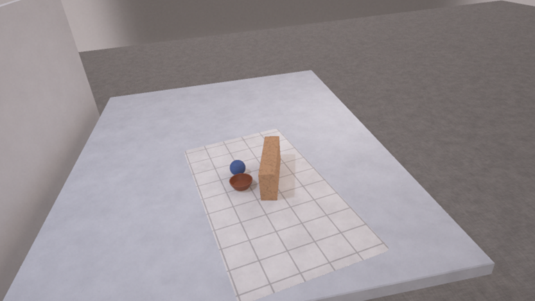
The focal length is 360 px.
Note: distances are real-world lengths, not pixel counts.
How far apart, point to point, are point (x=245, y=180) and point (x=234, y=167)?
4 cm.
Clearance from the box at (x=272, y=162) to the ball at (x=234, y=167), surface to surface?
5 cm.
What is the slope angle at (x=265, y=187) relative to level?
90 deg.
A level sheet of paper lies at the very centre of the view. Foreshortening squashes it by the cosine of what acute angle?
60 deg.
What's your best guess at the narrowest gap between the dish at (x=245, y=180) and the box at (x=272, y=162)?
2 cm.
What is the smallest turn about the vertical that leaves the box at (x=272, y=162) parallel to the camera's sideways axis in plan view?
86 deg.
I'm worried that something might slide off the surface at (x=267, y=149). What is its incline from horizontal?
0 deg.
